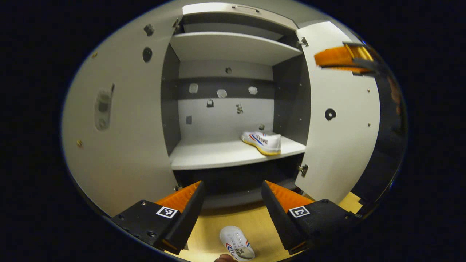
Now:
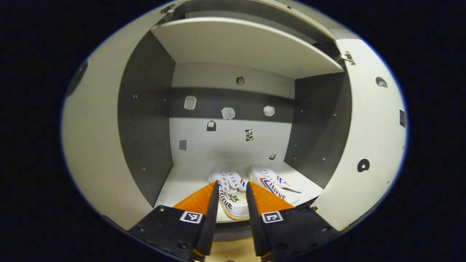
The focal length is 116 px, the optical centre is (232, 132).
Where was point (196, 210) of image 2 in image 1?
on the gripper
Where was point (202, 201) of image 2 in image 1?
on the gripper
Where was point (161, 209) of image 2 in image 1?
on the gripper
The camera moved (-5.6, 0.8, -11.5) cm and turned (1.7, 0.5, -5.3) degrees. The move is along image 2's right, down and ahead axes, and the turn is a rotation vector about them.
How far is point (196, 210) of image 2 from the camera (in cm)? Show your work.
Match in image 1: it moves with the camera, so can't triangulate
Depth ≈ 7.5 cm
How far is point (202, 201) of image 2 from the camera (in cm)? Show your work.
Match in image 1: it moves with the camera, so can't triangulate
Depth ≈ 9.2 cm
